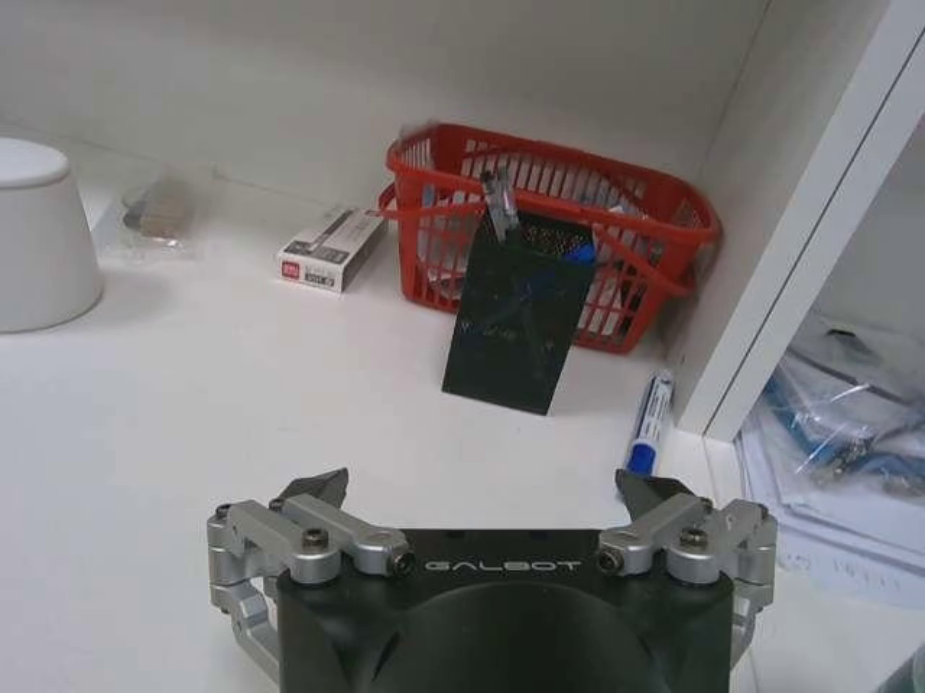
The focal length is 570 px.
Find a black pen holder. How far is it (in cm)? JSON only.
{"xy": [519, 319], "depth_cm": 33.5}
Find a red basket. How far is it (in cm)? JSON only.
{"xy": [659, 228], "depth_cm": 37.4}
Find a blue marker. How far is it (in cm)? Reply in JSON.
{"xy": [646, 426], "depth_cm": 37.4}
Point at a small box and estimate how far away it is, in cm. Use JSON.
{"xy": [331, 249], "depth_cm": 47.5}
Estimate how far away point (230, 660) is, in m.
0.213
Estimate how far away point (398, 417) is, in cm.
34.6
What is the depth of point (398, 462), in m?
0.314
